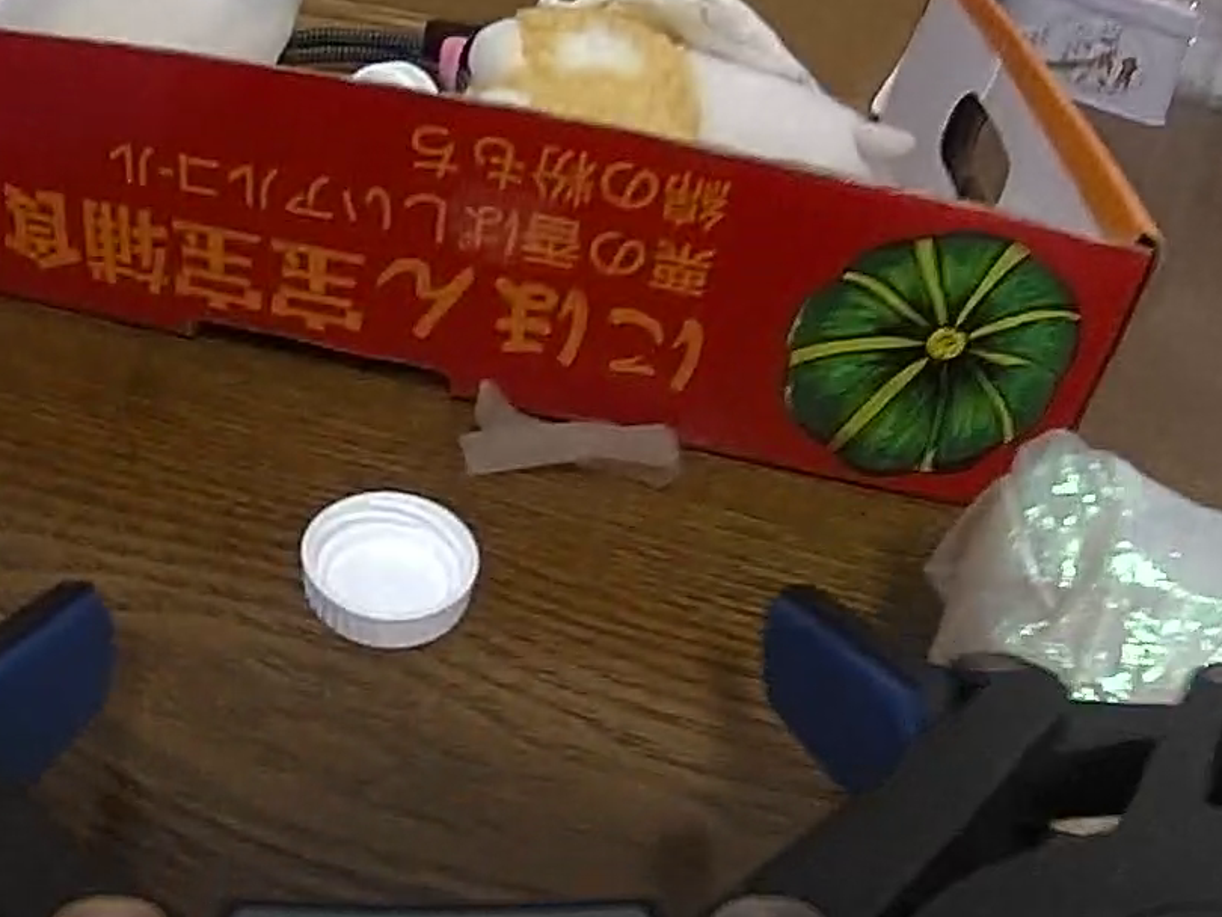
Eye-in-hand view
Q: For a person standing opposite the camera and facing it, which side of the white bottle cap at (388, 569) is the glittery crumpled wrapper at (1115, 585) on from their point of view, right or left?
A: Left
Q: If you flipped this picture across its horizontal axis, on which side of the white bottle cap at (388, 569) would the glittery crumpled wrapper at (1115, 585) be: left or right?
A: Right
